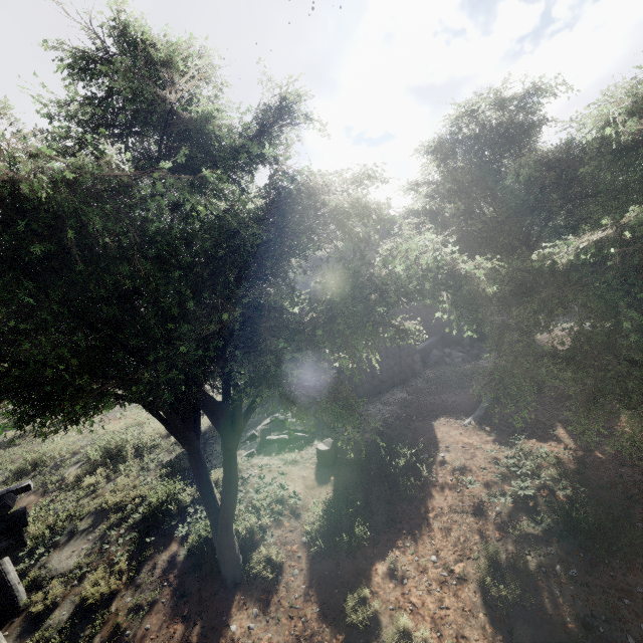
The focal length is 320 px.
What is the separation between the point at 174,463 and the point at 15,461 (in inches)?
314

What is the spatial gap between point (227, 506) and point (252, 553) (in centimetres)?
148

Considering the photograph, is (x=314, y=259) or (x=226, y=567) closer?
(x=226, y=567)

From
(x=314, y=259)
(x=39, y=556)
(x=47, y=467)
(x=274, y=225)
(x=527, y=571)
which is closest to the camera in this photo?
(x=274, y=225)

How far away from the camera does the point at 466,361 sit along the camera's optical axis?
16.9 metres

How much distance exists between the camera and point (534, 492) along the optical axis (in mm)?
6621

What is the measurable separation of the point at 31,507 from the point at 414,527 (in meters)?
11.2

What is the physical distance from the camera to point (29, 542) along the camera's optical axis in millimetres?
8188

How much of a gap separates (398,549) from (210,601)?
364 cm

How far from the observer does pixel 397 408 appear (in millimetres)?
10891

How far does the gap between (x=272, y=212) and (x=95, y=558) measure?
868 cm

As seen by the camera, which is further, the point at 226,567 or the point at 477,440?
the point at 477,440

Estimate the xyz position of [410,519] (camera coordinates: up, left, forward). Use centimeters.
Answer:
(-423, -190, 686)

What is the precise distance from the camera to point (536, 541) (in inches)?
223

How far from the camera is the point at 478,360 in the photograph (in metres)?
16.1

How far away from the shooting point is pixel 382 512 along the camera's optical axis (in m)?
7.01

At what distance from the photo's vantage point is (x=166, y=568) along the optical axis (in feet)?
21.9

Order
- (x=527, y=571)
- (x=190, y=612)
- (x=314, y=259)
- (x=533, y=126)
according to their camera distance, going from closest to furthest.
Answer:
(x=527, y=571), (x=190, y=612), (x=533, y=126), (x=314, y=259)

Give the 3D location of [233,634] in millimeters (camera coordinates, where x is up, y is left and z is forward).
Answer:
(-5247, 1474, 5391)

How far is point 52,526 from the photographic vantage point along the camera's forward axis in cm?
850

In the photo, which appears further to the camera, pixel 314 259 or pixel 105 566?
pixel 314 259

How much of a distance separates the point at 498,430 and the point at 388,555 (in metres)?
4.67

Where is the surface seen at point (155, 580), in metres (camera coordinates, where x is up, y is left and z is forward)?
(-5.21, 3.35, 6.47)
